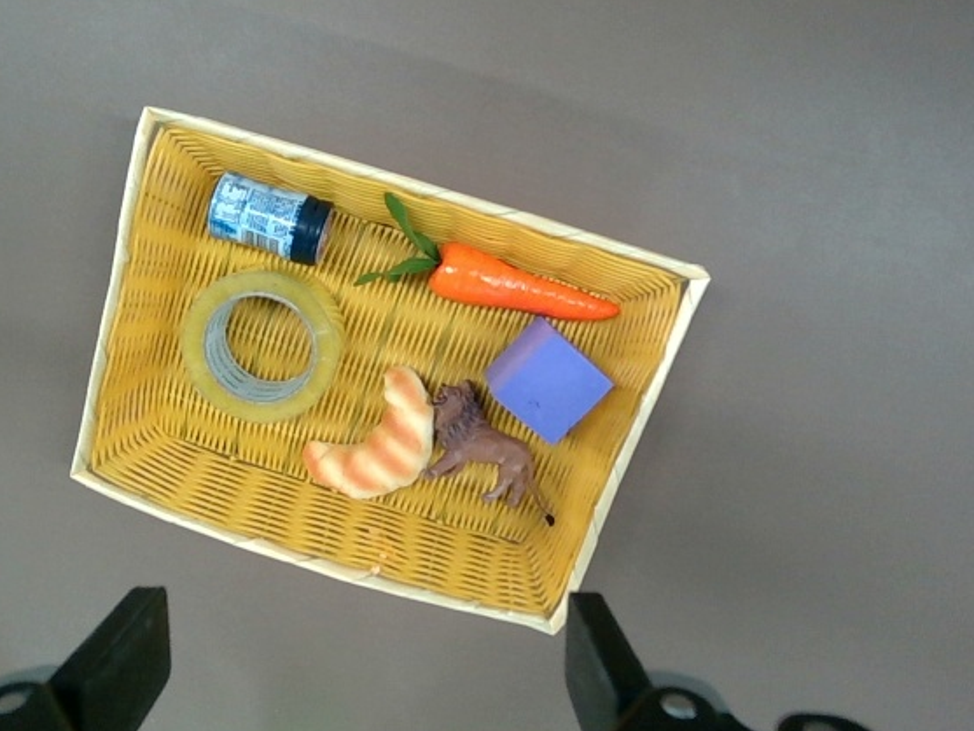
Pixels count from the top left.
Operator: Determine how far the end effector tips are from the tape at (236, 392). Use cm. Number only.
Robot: 36.0
